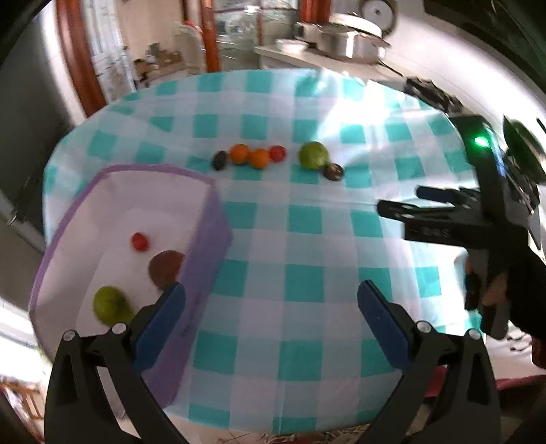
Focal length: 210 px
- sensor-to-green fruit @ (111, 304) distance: 22.2 cm
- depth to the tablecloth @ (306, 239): 33.9 cm
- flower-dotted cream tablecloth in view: no
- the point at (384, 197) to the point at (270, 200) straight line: 22.5 cm
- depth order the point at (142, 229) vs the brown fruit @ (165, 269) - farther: the point at (142, 229)
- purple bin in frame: yes
